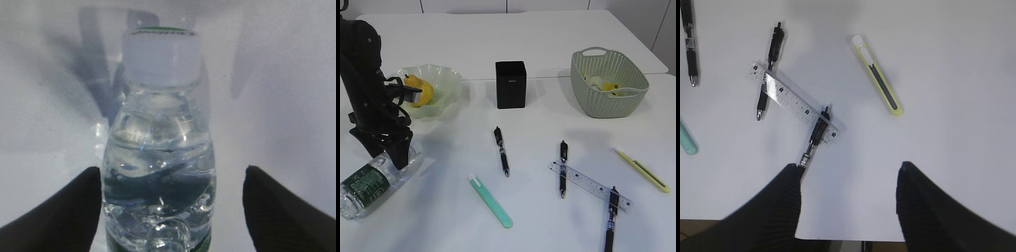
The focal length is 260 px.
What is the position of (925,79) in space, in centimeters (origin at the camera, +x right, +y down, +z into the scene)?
(10.7, -5.1, 36.1)

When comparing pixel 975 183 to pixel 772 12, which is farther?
pixel 772 12

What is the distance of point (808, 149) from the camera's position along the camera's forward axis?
0.363 meters

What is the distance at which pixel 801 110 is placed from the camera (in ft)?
1.201

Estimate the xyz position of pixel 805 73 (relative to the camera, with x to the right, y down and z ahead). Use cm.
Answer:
(-6.3, -6.2, 37.9)

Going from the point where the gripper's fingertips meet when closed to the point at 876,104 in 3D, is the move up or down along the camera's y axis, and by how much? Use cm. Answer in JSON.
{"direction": "up", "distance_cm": 4.3}

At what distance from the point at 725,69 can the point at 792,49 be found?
10.5cm

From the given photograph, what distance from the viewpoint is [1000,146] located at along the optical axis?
34.8cm

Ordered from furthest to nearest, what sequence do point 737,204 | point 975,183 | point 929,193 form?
point 737,204
point 975,183
point 929,193

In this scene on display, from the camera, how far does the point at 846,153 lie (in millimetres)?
368

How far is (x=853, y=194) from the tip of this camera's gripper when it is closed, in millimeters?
257

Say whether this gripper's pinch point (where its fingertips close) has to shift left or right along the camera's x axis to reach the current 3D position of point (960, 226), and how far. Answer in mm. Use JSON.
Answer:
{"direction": "right", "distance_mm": 31}

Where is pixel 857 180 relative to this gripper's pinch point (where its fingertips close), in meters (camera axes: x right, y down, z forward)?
(0.014, 0.065, 0.243)

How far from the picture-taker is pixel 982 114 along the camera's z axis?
352mm

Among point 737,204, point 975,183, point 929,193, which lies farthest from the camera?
point 737,204

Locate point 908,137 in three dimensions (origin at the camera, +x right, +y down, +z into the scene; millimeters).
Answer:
(84, 30, 360)

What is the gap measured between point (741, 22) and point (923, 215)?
40.0 cm

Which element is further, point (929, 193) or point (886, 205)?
point (886, 205)

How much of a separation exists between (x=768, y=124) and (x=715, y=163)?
99mm

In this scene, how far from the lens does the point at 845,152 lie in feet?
1.207

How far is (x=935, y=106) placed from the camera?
358 mm

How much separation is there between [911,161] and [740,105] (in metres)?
0.261

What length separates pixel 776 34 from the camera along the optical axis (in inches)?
14.73

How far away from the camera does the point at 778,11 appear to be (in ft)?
1.268

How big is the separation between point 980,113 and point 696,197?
1.394ft

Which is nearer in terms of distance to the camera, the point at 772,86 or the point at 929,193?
the point at 929,193

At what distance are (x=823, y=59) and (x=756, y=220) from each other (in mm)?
323
